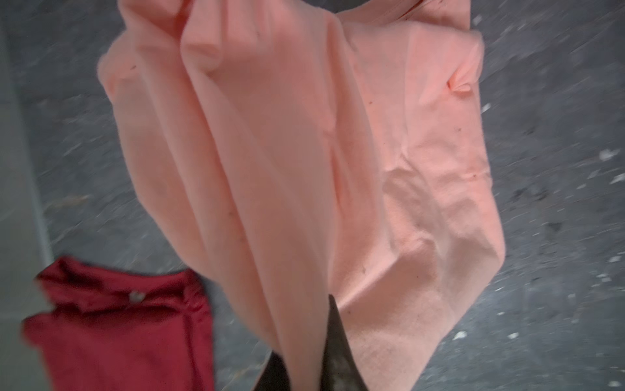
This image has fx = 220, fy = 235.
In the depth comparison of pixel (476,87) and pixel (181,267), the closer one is pixel (476,87).
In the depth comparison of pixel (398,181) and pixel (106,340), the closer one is pixel (398,181).
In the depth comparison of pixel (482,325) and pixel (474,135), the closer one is pixel (474,135).
